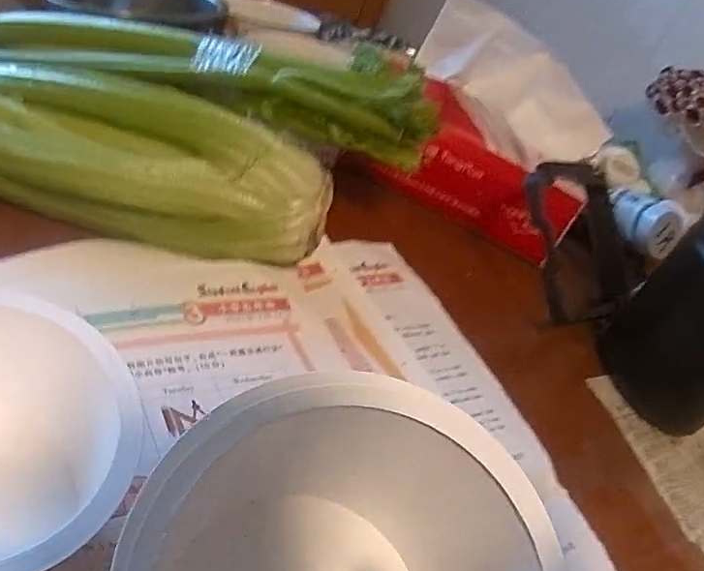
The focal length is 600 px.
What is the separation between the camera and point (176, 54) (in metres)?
0.361

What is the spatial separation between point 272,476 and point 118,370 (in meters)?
0.070

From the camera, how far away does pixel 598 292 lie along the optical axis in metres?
0.466

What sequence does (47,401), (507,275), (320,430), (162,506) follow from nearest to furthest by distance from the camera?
(162,506), (320,430), (47,401), (507,275)

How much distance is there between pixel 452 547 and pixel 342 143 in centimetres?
26.3

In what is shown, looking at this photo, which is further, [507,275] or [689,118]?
[689,118]

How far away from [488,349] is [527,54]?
22.7 cm

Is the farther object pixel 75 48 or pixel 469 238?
pixel 469 238

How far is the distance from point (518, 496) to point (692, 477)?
0.950 ft

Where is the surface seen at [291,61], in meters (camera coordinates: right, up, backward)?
(-0.033, 0.142, -0.355)

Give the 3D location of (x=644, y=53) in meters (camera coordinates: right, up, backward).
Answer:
(0.425, 0.368, -0.766)

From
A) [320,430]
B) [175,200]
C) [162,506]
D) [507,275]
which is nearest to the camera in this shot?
[162,506]

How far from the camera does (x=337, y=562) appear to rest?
0.458 feet

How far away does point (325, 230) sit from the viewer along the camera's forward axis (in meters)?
0.373

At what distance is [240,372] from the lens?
0.841 ft

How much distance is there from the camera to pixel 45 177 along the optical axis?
272mm

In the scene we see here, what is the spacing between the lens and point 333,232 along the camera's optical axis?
37.4 cm

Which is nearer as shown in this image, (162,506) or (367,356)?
(162,506)

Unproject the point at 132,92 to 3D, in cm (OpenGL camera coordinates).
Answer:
(-11.0, 10.8, -29.1)

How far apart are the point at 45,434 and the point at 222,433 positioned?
117 millimetres

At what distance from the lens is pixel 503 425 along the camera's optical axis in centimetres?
29.7

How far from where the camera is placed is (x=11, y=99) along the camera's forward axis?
0.940ft

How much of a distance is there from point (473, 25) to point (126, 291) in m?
0.303
